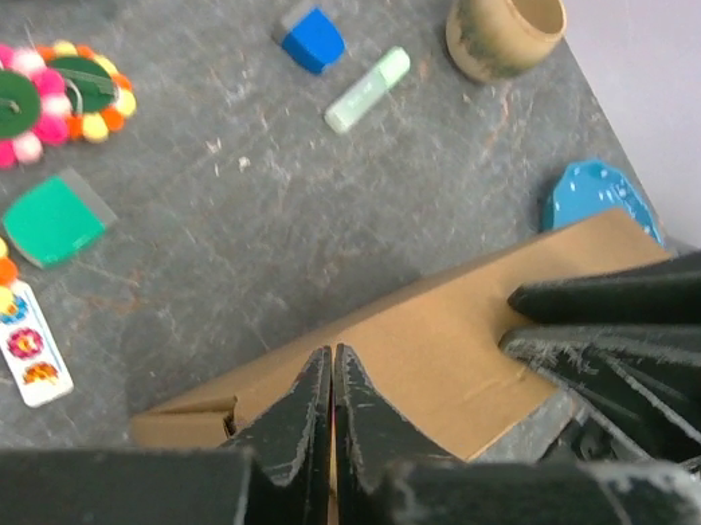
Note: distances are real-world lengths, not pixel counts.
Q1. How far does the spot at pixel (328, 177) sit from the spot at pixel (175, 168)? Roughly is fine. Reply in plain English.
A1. The direct distance between the spot at pixel (175, 168) and the spot at pixel (328, 177) works out to 123 millimeters.

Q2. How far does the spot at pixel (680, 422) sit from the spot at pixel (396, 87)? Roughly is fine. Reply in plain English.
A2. The direct distance between the spot at pixel (396, 87) and the spot at pixel (680, 422) works out to 388 millimeters.

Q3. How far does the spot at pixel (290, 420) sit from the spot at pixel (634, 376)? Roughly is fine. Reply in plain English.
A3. The direct distance between the spot at pixel (634, 376) and the spot at pixel (290, 420) works out to 157 millimeters.

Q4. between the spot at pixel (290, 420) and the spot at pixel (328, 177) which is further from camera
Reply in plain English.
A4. From the camera's viewpoint, the farther of the spot at pixel (290, 420) and the spot at pixel (328, 177) is the spot at pixel (328, 177).

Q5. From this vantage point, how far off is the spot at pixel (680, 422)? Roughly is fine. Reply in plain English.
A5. From the lens, the spot at pixel (680, 422) is about 190 millimeters away.

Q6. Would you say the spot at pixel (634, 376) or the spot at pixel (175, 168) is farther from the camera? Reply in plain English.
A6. Of the two, the spot at pixel (634, 376) and the spot at pixel (175, 168), the farther is the spot at pixel (175, 168).

